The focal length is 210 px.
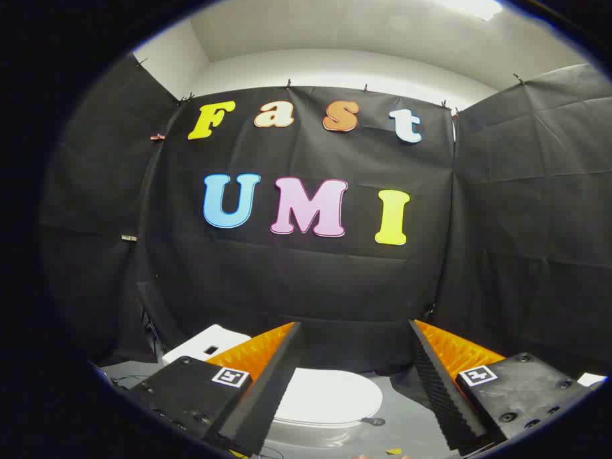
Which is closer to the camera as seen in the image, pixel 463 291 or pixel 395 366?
pixel 463 291

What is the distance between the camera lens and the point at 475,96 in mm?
992

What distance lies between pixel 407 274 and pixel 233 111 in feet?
4.984

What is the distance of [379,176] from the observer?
1.004 metres

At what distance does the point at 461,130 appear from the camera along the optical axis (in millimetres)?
874

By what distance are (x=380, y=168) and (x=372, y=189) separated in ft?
0.454

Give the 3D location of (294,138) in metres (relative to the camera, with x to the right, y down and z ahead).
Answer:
(-0.091, -0.558, 1.074)

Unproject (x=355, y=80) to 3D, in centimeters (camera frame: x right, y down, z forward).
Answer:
(24.9, -116.6, 108.2)

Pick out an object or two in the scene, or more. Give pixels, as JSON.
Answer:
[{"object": "toilet lid", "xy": [328, 397]}]

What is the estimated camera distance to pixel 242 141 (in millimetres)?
1100

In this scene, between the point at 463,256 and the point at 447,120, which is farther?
the point at 447,120

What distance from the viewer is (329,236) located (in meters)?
1.021

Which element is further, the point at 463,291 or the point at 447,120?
the point at 447,120

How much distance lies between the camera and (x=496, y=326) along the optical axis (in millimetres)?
532

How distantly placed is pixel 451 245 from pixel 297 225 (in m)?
0.798

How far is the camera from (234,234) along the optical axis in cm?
107.6

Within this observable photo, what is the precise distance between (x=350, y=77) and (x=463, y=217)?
1282mm

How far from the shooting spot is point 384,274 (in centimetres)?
98.1
